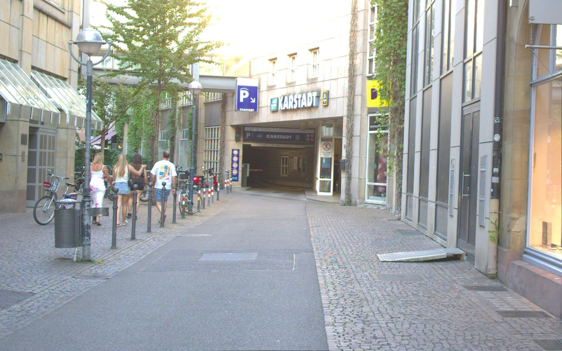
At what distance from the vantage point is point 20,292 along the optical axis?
11.5 meters

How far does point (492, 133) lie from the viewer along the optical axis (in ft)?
45.2

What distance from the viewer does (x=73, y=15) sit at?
1196 inches

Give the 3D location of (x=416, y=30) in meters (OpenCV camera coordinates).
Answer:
(3.66, -3.73, 26.60)

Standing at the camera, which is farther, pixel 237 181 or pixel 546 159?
pixel 237 181

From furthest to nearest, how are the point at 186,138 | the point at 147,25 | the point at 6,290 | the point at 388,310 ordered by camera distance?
the point at 186,138
the point at 147,25
the point at 6,290
the point at 388,310

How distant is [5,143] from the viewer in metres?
25.7

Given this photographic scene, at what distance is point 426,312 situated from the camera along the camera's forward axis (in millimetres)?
10074

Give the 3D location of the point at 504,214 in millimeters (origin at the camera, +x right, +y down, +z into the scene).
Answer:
(2921, 544, 12989)

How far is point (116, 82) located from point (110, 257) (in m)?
26.6

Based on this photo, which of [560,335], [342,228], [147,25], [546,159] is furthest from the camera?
[147,25]

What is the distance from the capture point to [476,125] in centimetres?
1572

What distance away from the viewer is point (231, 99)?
166 ft

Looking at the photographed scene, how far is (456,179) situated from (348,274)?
176 inches

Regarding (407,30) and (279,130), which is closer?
(407,30)

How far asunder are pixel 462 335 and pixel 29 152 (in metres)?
18.9

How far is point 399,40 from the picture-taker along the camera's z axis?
26.6m

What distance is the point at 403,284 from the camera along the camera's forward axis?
1243 cm

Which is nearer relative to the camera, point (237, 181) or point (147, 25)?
point (147, 25)

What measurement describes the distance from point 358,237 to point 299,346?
11.7 metres

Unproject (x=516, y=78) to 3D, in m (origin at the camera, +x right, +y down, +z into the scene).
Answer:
(3.10, -1.21, 13.09)

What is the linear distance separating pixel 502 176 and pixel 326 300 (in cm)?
355

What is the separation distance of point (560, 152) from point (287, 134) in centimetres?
3798
